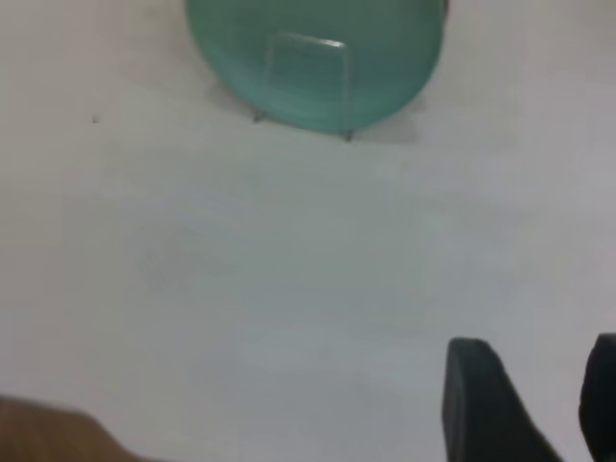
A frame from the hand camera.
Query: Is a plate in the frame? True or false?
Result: true
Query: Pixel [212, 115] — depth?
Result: The camera's distance to pixel [212, 115] comes out to 21.0 inches.
